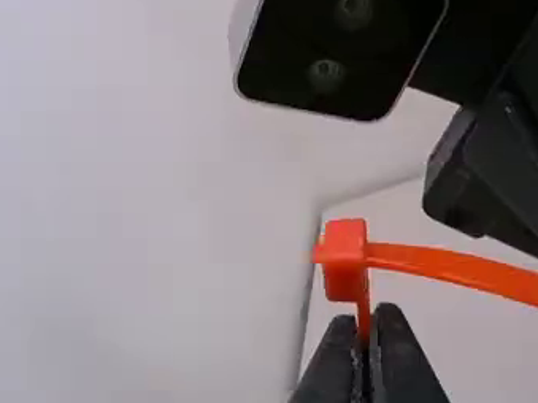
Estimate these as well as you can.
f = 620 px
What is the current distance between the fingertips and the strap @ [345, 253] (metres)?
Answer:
0.025 metres
